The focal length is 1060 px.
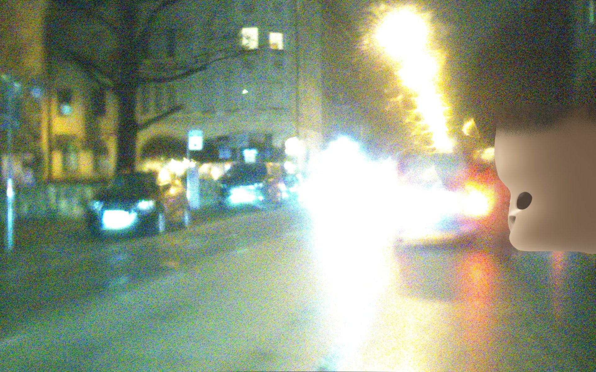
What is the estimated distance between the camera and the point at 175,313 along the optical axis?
1166 centimetres

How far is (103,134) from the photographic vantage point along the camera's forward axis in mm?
69106

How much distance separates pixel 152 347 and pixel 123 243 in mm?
16103

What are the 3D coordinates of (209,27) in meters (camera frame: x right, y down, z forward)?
(-5.54, -9.81, 67.95)

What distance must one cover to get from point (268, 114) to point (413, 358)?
58.1 meters

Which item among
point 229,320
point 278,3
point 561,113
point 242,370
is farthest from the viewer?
point 278,3

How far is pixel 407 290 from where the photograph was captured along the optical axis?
1377 cm

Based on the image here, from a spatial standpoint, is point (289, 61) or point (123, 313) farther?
point (289, 61)

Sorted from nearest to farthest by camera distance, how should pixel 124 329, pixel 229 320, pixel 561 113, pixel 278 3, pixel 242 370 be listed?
pixel 242 370, pixel 124 329, pixel 229 320, pixel 561 113, pixel 278 3

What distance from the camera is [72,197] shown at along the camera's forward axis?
33.7m

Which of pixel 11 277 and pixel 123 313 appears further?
pixel 11 277

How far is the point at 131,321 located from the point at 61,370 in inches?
104

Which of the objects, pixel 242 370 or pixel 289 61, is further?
pixel 289 61

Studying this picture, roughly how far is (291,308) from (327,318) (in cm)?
81

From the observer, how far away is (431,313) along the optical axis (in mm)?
11717

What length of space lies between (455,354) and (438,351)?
0.63ft

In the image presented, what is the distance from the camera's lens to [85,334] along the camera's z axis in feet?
33.0

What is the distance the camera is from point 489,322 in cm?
1100

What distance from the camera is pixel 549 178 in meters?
25.3

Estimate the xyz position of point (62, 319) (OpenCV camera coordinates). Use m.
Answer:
(-2.41, 1.41, 10.97)

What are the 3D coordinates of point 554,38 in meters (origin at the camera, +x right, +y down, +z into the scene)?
(14.32, -7.94, 58.93)

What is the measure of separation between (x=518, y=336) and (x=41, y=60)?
2542 centimetres

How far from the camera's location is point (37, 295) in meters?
13.5
